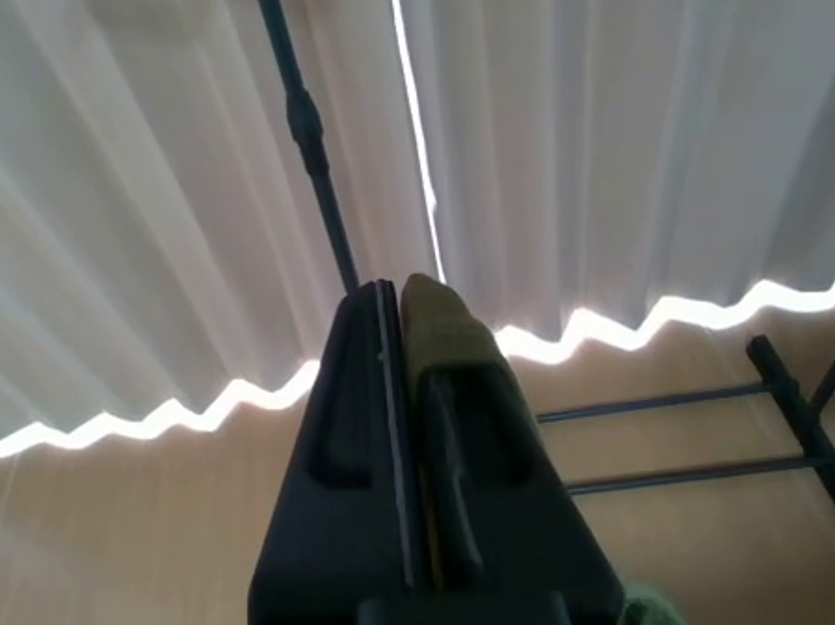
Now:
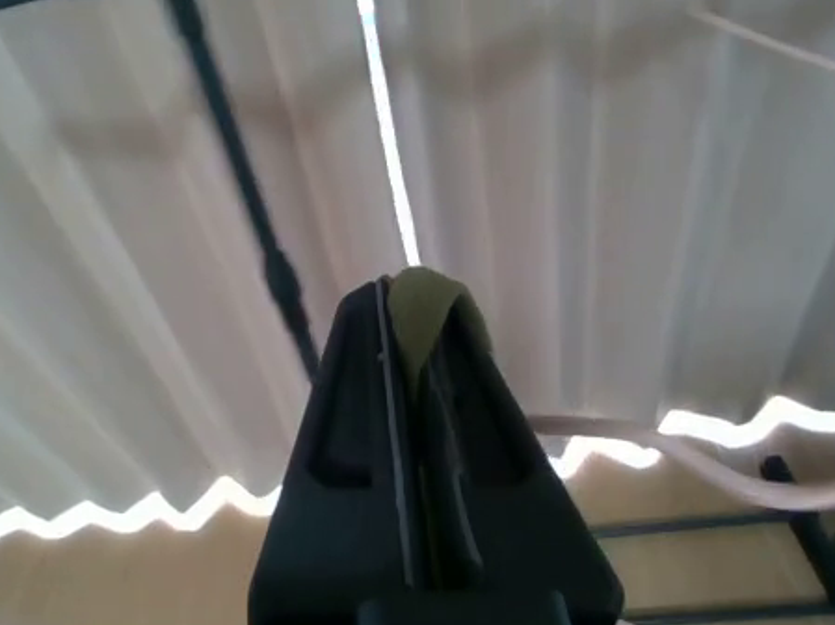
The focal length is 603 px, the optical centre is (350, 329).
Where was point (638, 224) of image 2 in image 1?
[633, 98]
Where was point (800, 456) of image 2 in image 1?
[782, 335]
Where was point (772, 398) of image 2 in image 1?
[757, 282]
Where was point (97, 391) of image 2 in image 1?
[116, 290]
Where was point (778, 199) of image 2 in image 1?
[764, 69]
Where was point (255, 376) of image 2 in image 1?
[268, 271]
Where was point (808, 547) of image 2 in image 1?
[788, 413]
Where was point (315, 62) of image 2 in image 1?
out of view
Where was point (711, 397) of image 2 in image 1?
[699, 282]
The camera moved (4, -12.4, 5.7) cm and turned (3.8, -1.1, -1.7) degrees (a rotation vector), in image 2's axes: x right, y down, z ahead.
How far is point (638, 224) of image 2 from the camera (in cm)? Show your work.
In image 1: (633, 98)
Lens distortion: small
Corrected for the turn = (633, 98) rotated by (-3.8, 1.1, 1.7) degrees = (647, 149)
Parallax in y = 149 − 224 = -75 px
Pixels from centre = 149 − 329 = -180 px
Depth = (focal length × move down − pixels from centre × move ahead) ÷ parallax = (603 × (-12.4) − (-180) × 5.7) ÷ (-75) = (-7477.2 − (-1026)) ÷ (-75) = -6451.2 ÷ (-75) = 86.0 cm
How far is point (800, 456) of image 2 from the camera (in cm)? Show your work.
In image 1: (782, 335)
Lens distortion: too large to triangulate
Depth ≈ 113.5 cm
